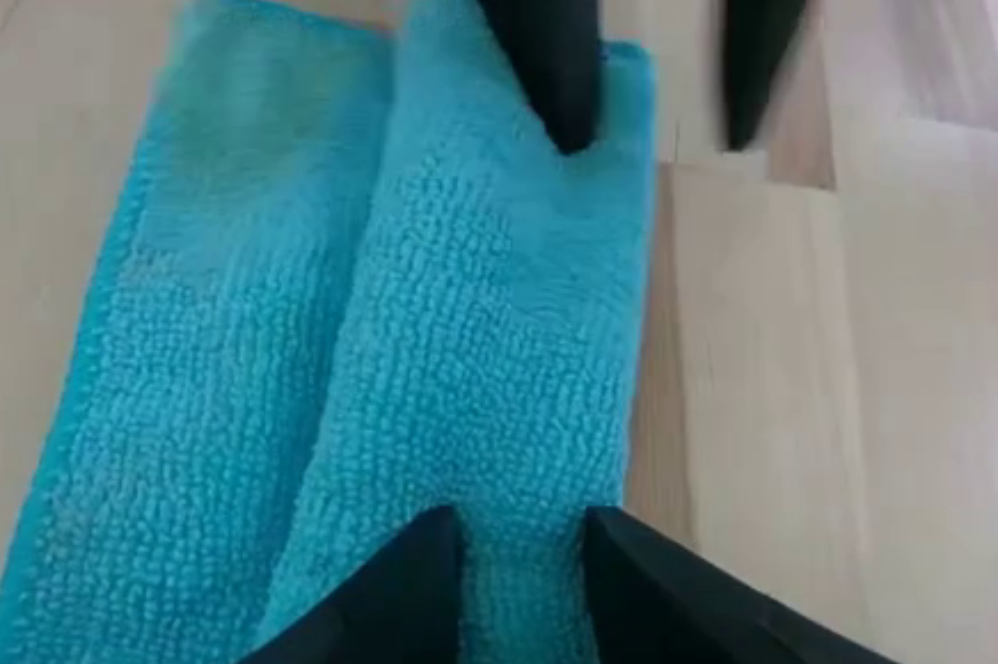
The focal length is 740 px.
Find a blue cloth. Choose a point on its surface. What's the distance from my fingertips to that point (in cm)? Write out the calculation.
Where the fingertips would meet: at (514, 542), depth ~ 11.0 cm
Blue cloth: at (355, 351), depth ~ 12.5 cm
Ahead = object depth - fingertip depth = 12.5 - 11.0 = 1.5 cm
Right of the fingertips ~ -2.5 cm
Down from the fingertips ~ -2.9 cm
Distance = sqrt(ahead**2 + right**2 + down**2) = sqrt(1.5**2 + (-2.5)**2 + (-2.9)**2) = 4.1 cm
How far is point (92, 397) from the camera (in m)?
0.13
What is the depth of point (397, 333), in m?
0.12
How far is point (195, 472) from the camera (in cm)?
12.4
